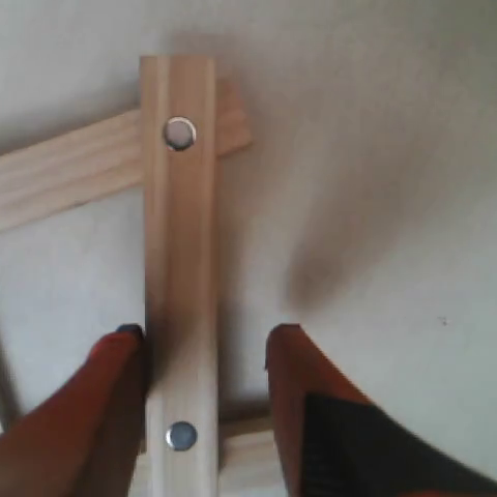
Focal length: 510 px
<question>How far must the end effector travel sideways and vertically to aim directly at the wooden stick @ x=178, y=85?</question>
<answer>0.007 metres left, then 0.062 metres up</answer>
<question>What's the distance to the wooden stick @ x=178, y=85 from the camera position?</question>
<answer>approx. 0.106 metres</answer>
